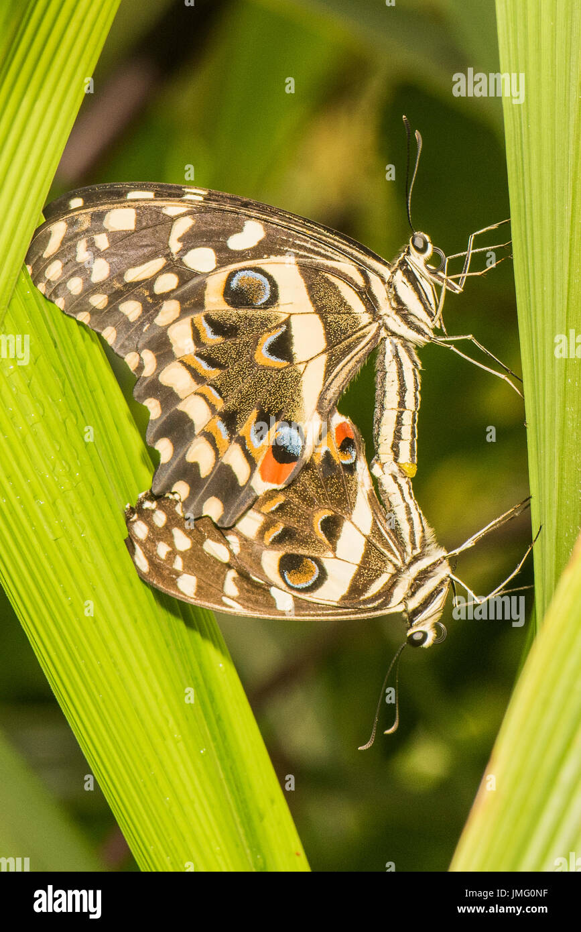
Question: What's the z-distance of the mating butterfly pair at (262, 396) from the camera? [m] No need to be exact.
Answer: 0.10 meters.

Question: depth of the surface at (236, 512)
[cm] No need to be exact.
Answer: 10 centimeters.

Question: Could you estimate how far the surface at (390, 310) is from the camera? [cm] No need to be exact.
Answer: 11 centimeters.

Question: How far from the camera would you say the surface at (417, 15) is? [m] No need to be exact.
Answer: 0.12 meters.

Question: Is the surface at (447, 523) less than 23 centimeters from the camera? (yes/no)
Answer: Yes.

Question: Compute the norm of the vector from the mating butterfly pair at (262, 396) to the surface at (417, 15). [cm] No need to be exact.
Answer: 7 centimeters.

